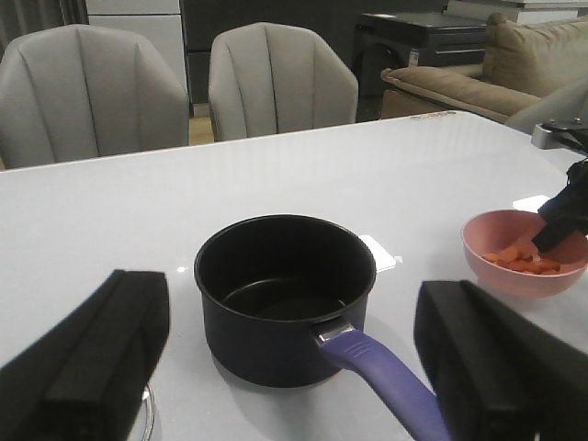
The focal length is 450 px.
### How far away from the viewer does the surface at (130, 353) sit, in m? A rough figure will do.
0.08 m.

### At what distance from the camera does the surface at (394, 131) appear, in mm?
1009 mm.

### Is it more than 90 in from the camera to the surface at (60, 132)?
No.

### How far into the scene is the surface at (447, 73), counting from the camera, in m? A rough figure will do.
1.74 m.

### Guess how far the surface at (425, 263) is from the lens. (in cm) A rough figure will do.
57 cm.

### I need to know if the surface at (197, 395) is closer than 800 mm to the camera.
Yes.

